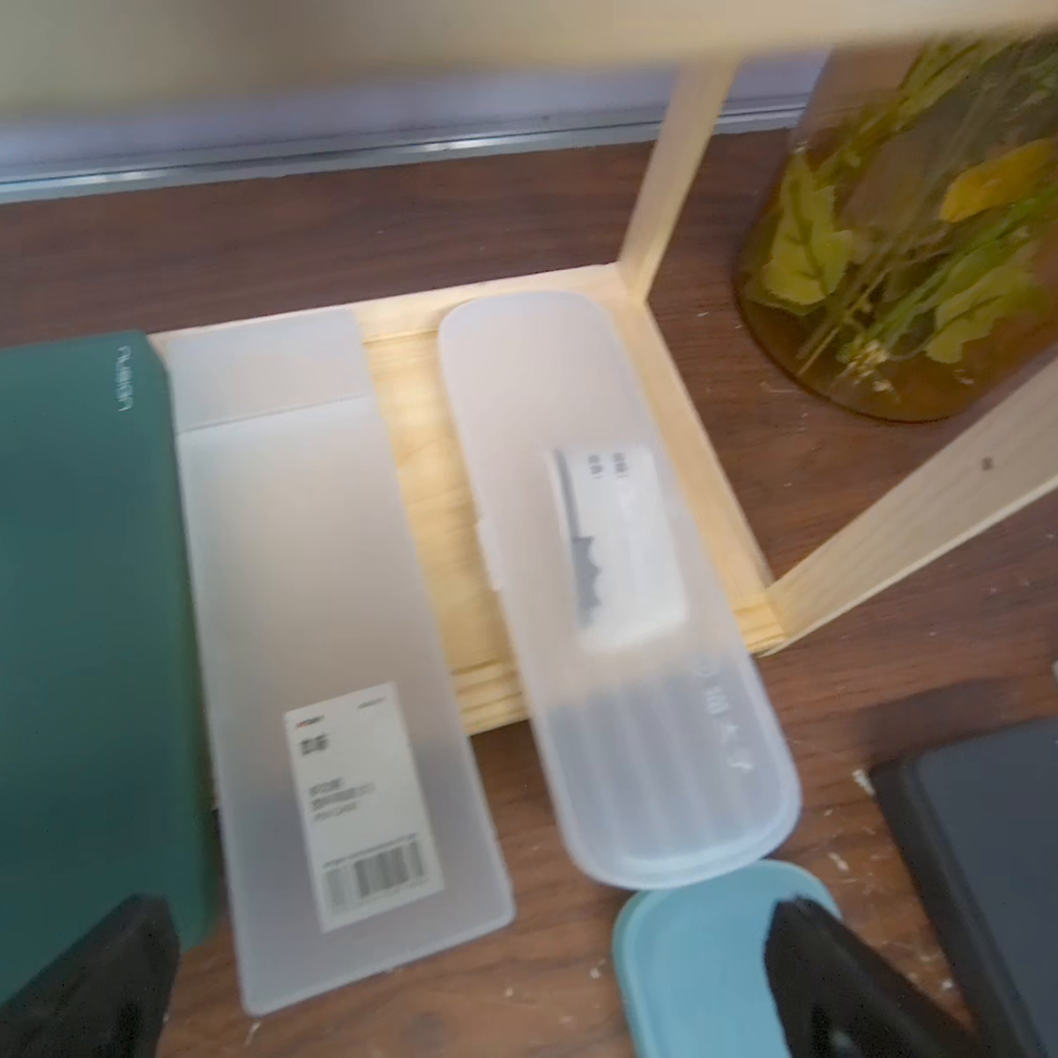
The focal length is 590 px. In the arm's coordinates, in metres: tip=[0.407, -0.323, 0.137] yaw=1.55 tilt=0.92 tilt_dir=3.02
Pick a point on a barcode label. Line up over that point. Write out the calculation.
Barcode label: pixel (376, 868)
Where the gripper would land: (442, 885)
Offset right in the picture ~ -0.018 m
Offset up in the picture ~ 0.004 m
Picture right, in the arm's axes = (cos(yaw), sin(yaw)) = (cos(1.55), sin(1.55)) = (0.021, 1.000)
Picture up, in the arm's axes = (-sin(yaw), cos(yaw)) = (-1.000, 0.021)
Move = offset right * picture right + offset up * picture up = -0.018 * (0.021, 1.000) + 0.004 * (-1.000, 0.021) = (-0.004, -0.018) m
New position = tip + move = (0.407, -0.323) + (-0.004, -0.018) = (0.403, -0.341) m
Distance to move = sqrt((-0.004)**2 + (-0.018)**2) = 0.018 m
Lined up to begin with (within 0.02 m)? 0.018 < 0.02, so yes
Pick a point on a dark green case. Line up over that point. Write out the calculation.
Dark green case: pixel (63, 809)
Where the gripper would land: (442, 885)
Offset right in the picture ~ -0.102 m
Offset up in the picture ~ 0.018 m
Picture right, in the arm's axes = (cos(yaw), sin(yaw)) = (cos(1.55), sin(1.55)) = (0.021, 1.000)
Picture up, in the arm's axes = (-sin(yaw), cos(yaw)) = (-1.000, 0.021)
Move = offset right * picture right + offset up * picture up = -0.102 * (0.021, 1.000) + 0.018 * (-1.000, 0.021) = (-0.020, -0.102) m
New position = tip + move = (0.407, -0.323) + (-0.020, -0.102) = (0.387, -0.425) m
Distance to move = sqrt((-0.020)**2 + (-0.102)**2) = 0.104 m
Lined up to begin with (within 0.02 m)? 0.104 >= 0.02, so no
